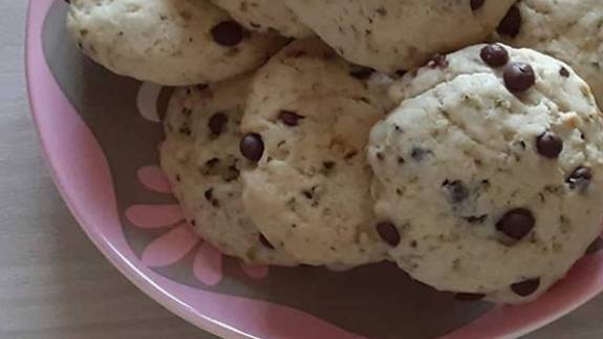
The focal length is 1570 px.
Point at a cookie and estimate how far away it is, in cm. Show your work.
Position in the image: (490, 172)
Edges: (462, 294), (519, 48)
Size in pixels = sqrt((519 - 462)^2 + (294 - 48)^2) = 253 px
Actual size: about 6.7 cm
Distance from the camera = focal length * actual size / size in pixels = 1570 * 6.7 / 253 = 41.6 cm
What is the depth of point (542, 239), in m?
0.420
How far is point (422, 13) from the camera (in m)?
0.421
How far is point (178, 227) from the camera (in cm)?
46.5
